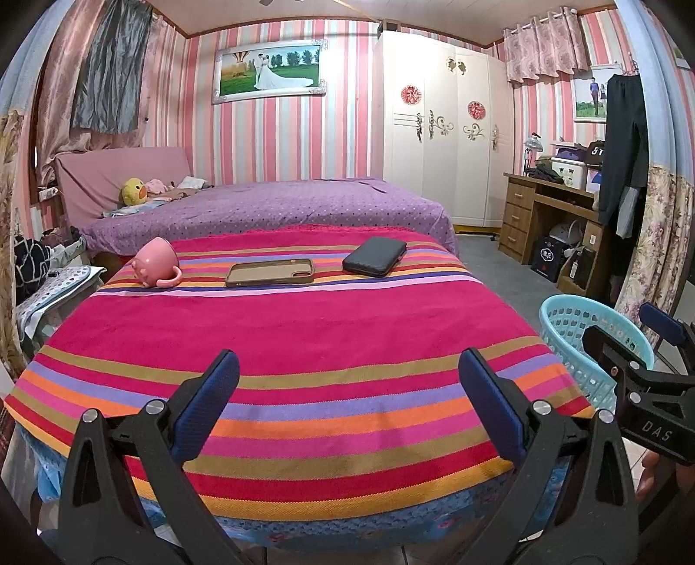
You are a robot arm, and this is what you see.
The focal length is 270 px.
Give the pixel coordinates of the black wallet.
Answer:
(375,257)
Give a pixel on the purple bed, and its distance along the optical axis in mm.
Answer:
(269,204), 1234 mm
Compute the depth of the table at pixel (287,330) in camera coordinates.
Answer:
Estimated at 304 mm.
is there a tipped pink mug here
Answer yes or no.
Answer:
yes
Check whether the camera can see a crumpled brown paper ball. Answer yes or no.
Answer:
no
